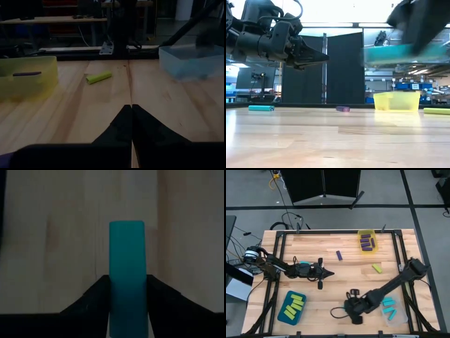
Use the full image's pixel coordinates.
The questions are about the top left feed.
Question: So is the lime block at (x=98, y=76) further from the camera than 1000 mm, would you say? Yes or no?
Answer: No

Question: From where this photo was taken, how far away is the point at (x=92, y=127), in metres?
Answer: About 0.275 m

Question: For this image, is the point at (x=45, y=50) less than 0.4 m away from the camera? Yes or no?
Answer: No

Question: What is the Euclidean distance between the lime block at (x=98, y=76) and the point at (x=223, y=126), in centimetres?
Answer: About 30.3 cm

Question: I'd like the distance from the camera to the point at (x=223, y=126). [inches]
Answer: About 10.1 in

